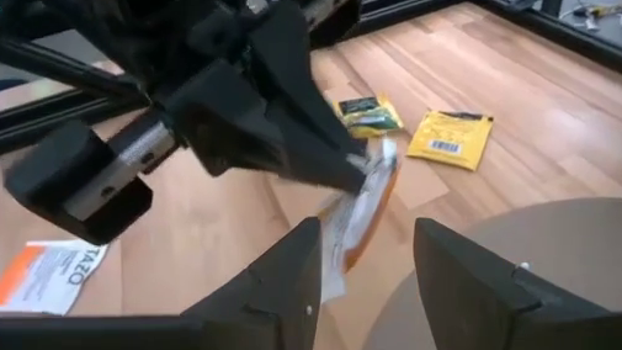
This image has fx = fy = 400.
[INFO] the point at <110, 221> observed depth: 0.181 metres
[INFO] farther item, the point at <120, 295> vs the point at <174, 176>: the point at <174, 176>
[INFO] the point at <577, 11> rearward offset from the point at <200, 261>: 1.840 metres
